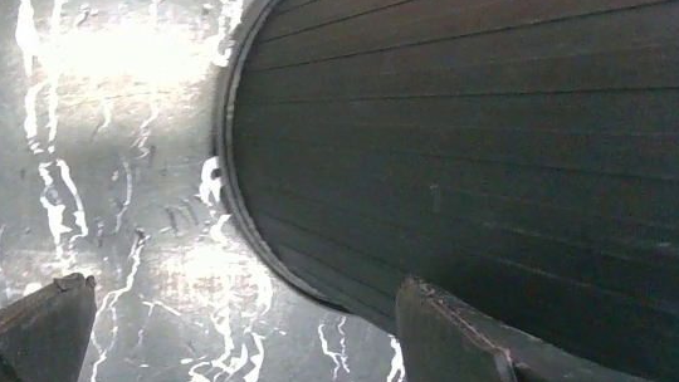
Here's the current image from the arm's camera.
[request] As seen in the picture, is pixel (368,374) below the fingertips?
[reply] Yes.
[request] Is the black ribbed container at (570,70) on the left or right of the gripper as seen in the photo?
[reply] That's right.
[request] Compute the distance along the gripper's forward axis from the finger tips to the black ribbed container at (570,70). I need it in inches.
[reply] Around 0.7 in to go.
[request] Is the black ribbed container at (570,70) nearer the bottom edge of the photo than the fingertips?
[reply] No.
